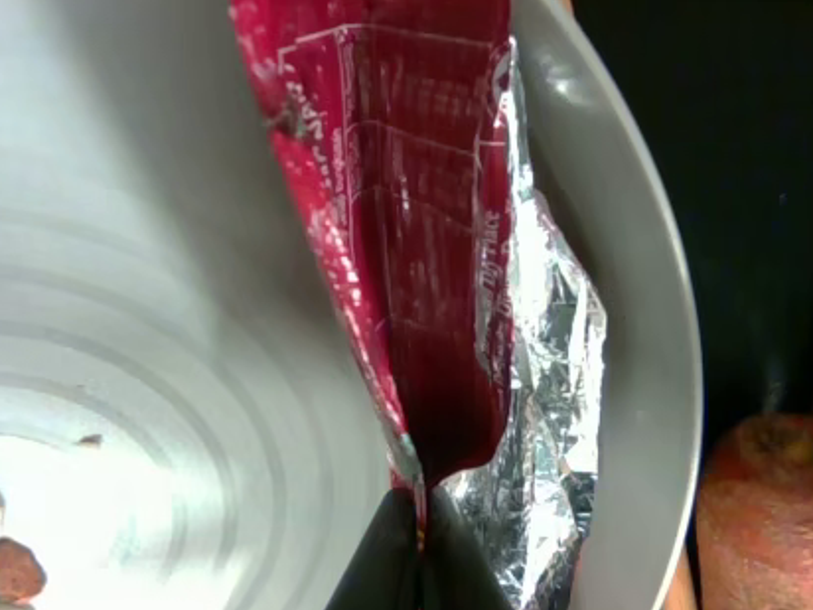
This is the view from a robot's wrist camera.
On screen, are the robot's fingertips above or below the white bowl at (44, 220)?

below

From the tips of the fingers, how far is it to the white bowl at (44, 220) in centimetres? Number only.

6.4

